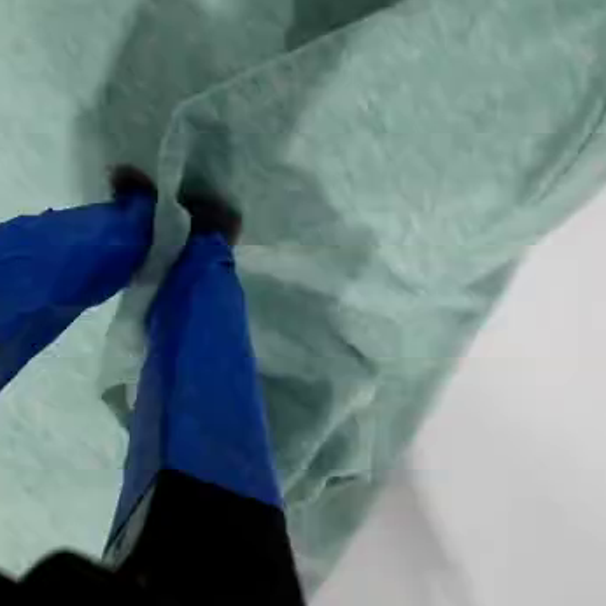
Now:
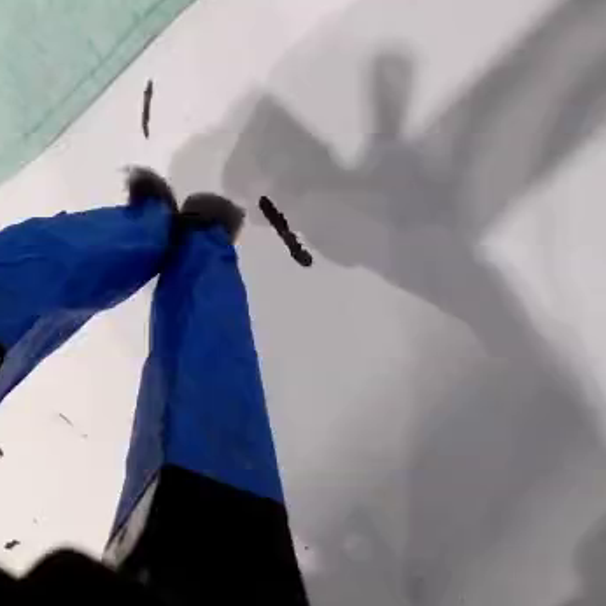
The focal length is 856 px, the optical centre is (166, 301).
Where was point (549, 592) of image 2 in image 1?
out of view
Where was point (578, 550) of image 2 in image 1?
out of view
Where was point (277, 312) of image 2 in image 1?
out of view
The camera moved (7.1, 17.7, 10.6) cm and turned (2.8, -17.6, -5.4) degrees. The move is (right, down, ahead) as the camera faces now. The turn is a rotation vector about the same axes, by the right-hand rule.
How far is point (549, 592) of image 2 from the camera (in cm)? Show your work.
In image 1: out of view, so can't triangulate
Estimated depth ≈ 16.6 cm
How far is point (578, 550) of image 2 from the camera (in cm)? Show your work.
In image 1: out of view, so can't triangulate
Estimated depth ≈ 16.0 cm
